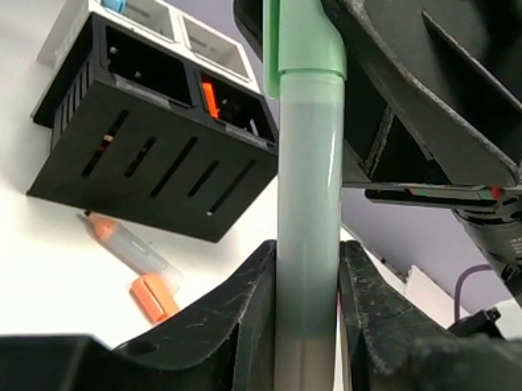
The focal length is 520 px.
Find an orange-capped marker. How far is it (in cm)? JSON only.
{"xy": [155, 297], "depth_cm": 42.1}
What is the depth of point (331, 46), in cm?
11.5
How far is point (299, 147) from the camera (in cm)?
11.9
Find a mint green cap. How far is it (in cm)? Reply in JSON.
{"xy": [301, 42], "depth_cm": 11.3}
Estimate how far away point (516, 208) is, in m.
0.22
